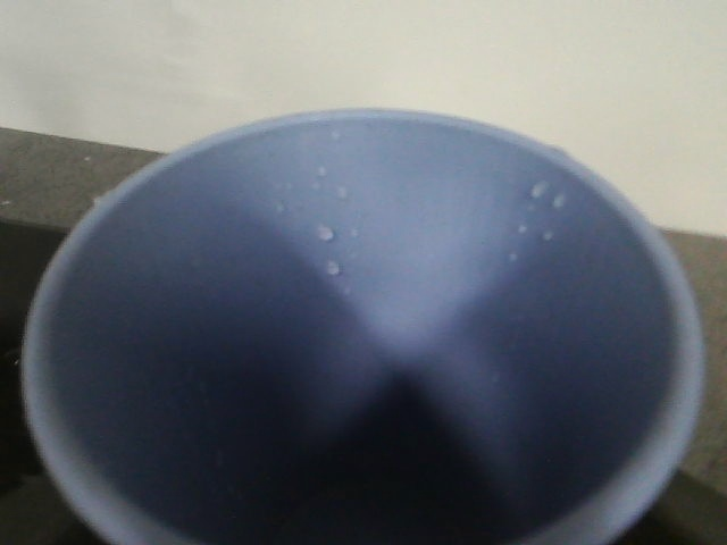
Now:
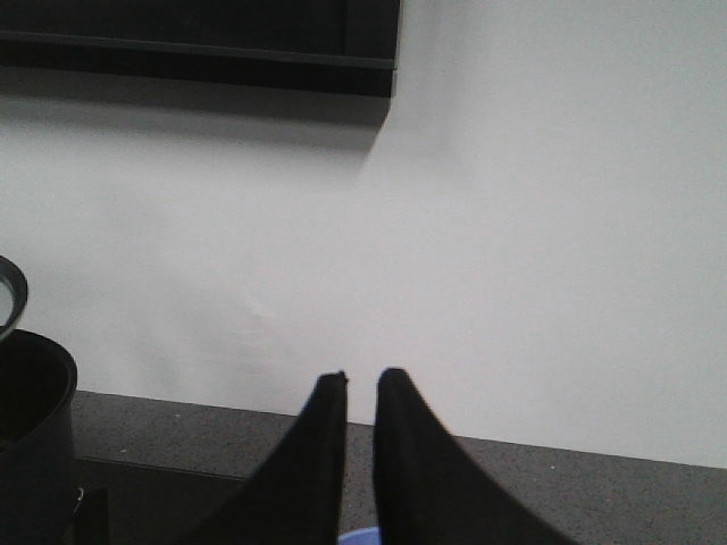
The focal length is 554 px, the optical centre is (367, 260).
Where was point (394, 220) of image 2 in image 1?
out of view
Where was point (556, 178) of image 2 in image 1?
out of view
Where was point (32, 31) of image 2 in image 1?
out of view
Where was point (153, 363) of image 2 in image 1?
[46, 86]
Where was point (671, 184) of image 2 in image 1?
out of view
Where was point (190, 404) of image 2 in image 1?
[105, 145]
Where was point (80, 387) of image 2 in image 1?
out of view
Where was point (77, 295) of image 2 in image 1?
out of view
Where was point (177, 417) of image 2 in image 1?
[86, 160]
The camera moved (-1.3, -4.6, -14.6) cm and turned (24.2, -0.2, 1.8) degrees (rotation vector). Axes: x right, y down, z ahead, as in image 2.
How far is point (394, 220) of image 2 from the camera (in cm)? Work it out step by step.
Same point in image 1: out of view, so can't triangulate
Depth ≈ 50.5 cm
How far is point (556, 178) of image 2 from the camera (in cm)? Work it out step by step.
Same point in image 1: out of view, so can't triangulate
Depth ≈ 48.7 cm
